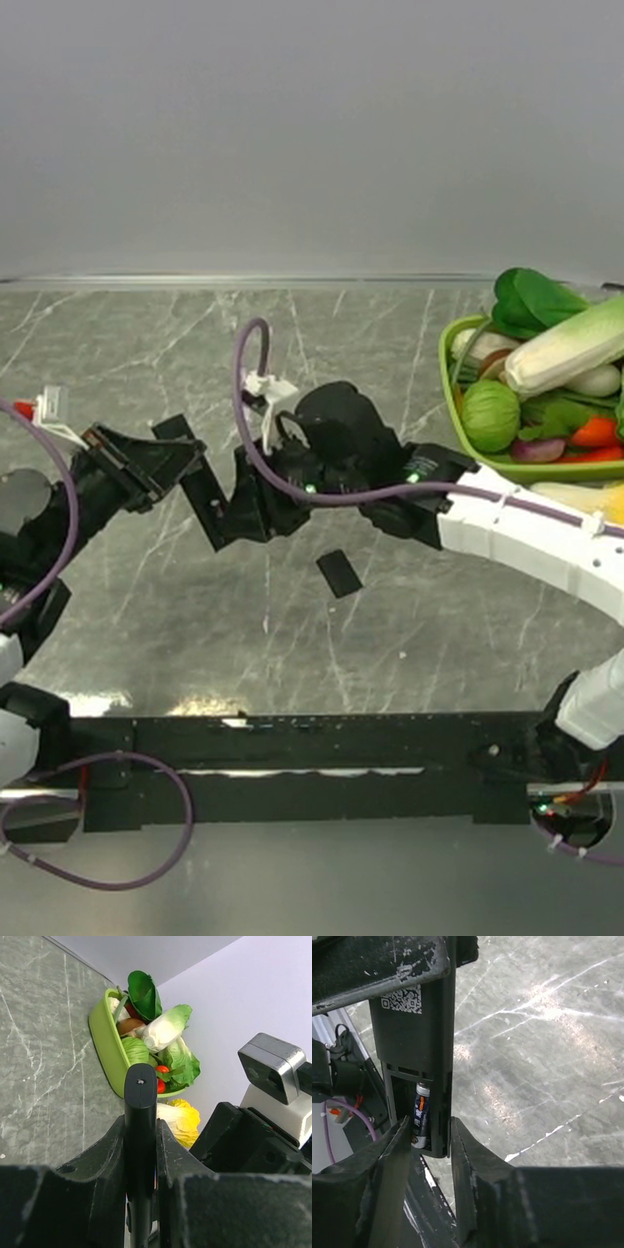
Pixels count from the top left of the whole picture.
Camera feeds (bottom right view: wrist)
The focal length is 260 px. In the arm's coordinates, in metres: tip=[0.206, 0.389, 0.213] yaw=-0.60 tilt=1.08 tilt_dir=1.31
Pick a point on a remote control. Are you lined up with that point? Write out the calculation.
Remote control: at (415, 1033)
Going straight down, the gripper lands at: (430, 1122)
Offset right in the picture: about 0.022 m (measured in the arm's xy plane; from this camera angle, the point appears left of the landing spot)
Offset up in the picture: about 0.037 m
Picture right, in the arm's axes = (cos(yaw), sin(yaw)) = (cos(-0.60), sin(-0.60)) = (0.825, -0.565)
Picture up, in the arm's axes = (-sin(yaw), cos(yaw)) = (0.565, 0.825)
Move = offset right * picture right + offset up * picture up = 0.022 * (0.825, -0.565) + 0.037 * (0.565, 0.825) = (0.039, 0.018) m
Target = tip + move = (0.206, 0.389) + (0.039, 0.018) = (0.245, 0.407) m
Length of the move = sqrt(0.039^2 + 0.018^2) = 0.043 m
Lined up (within 0.02 m)? 0.043 >= 0.02, so no
